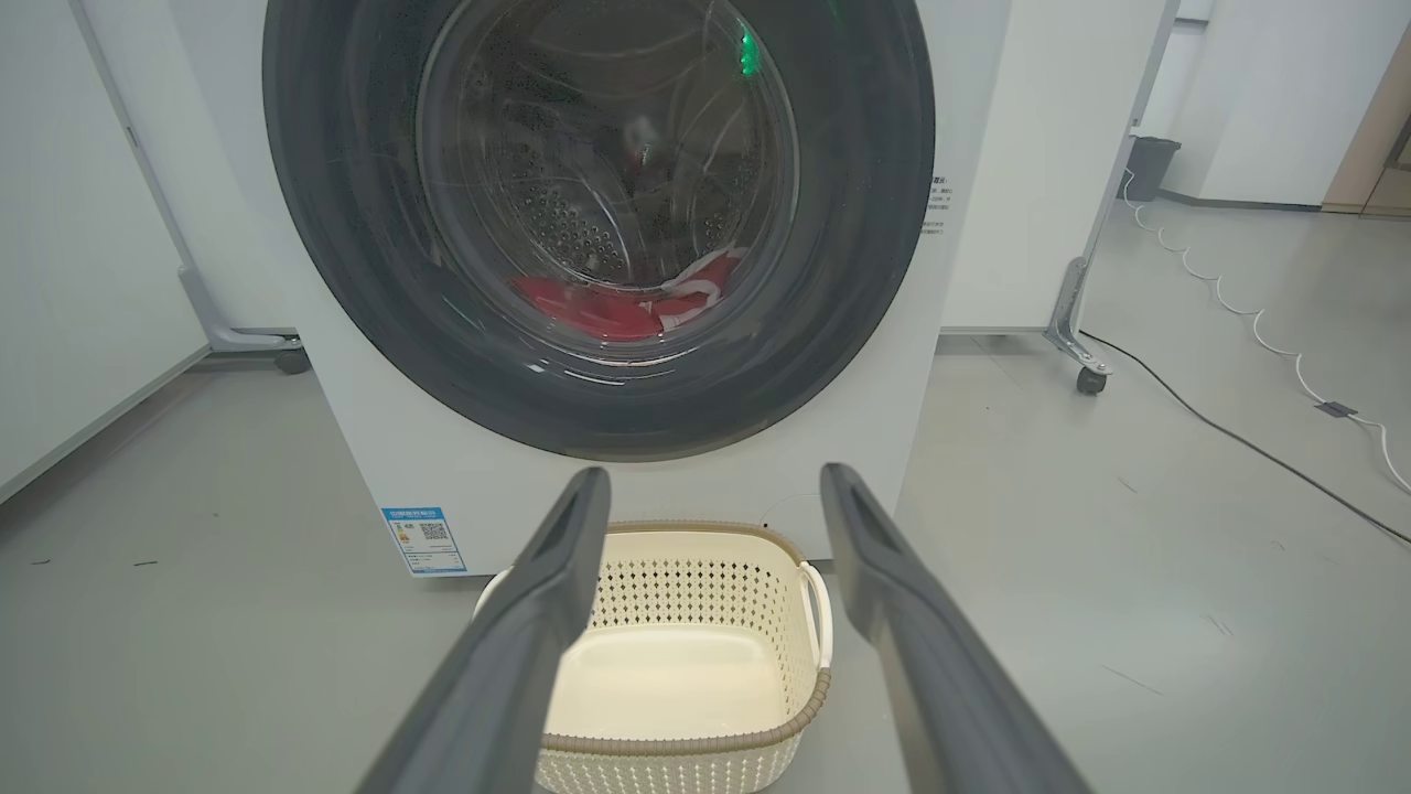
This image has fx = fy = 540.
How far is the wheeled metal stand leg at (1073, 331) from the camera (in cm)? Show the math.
Physical span ≈ 23.1 cm
Edge pixels: (1063, 282), (1086, 394)
Span in the image = sqrt((1086 - 1063)^2 + (394 - 282)^2) = 114 px
Distance from the camera = focal length * physical span / span in the image = 540 * 23.1 / 114 = 109.4 cm
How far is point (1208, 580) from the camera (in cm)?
62.7
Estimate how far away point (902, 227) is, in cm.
38.2
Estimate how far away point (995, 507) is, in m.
0.738
